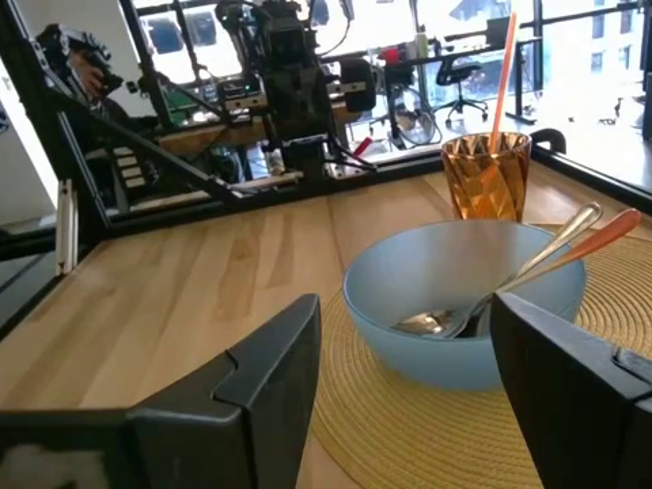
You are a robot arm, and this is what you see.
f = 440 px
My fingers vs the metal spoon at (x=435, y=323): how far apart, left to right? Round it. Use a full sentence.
With respect to the gripper tips, the lateral displacement of the metal spoon at (x=435, y=323) is 0.04 m right.
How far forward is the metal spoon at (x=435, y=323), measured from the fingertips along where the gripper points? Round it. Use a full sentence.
Looking down the gripper's axis, the fingertips are behind the metal spoon at (x=435, y=323) by 0.22 m.
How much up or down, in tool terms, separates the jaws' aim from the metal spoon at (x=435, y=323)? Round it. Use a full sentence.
Relative to where the jaws point in the wrist view, the metal spoon at (x=435, y=323) is 0.13 m down.
